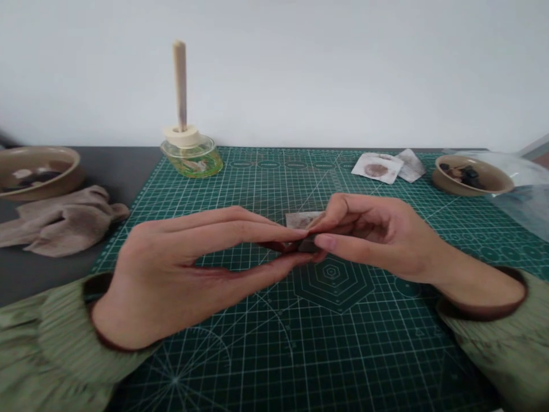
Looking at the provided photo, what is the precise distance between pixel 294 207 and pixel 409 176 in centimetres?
22.2

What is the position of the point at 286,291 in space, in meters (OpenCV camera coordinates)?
(0.013, 0.116, 0.181)

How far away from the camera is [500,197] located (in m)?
0.268

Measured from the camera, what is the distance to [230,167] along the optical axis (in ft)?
1.017

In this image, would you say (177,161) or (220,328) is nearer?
(220,328)

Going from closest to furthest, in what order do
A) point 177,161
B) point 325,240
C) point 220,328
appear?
point 325,240 → point 220,328 → point 177,161

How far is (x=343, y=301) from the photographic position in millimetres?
172

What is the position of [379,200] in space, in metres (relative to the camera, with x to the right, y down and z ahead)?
(0.085, -0.006, 0.135)

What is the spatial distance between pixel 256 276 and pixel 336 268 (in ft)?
0.376

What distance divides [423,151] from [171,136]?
47.3 centimetres

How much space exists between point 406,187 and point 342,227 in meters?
0.214

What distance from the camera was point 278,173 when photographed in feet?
0.995

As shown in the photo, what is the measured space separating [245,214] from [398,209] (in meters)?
0.115

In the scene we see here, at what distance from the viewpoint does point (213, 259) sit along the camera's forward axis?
153 millimetres

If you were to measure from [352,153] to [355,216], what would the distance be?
0.262 m

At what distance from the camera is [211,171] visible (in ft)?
0.950

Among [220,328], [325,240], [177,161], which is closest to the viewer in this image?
[325,240]

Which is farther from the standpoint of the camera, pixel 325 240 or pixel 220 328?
pixel 220 328

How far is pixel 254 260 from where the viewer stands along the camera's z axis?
0.504ft

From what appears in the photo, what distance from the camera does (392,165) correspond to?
11.60 inches

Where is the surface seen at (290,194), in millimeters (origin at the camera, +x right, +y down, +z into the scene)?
(26, -23, 271)

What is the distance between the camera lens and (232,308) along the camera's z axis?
174 mm
